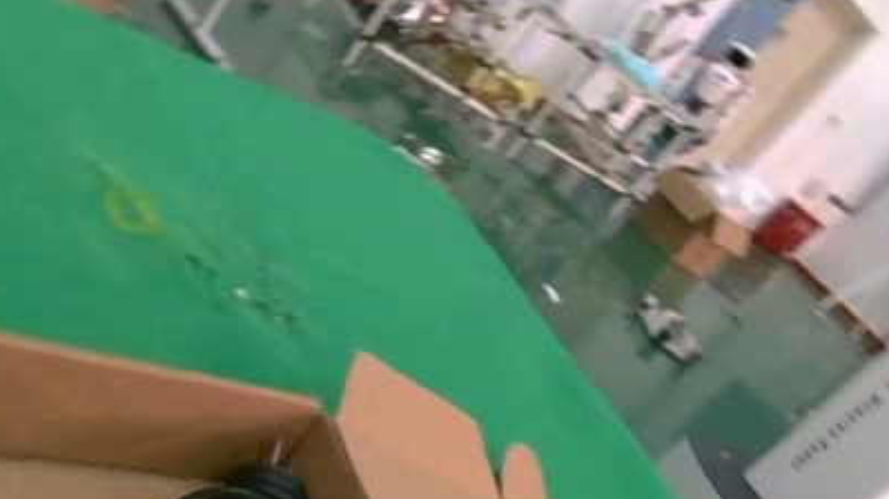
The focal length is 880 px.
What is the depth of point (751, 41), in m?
5.755
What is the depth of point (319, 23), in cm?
449.8
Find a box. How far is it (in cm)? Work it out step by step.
Location: (682, 223)
Edge pixels: (658, 191), (722, 259)
Apparent size = sqrt((722 - 658)**2 + (259 - 191)**2) = 93 px
Physical size ~ 57.9 cm
Depth = focal length * physical size / apparent size = 880 * 57.9 / 93 = 547.9 cm
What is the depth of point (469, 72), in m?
4.732
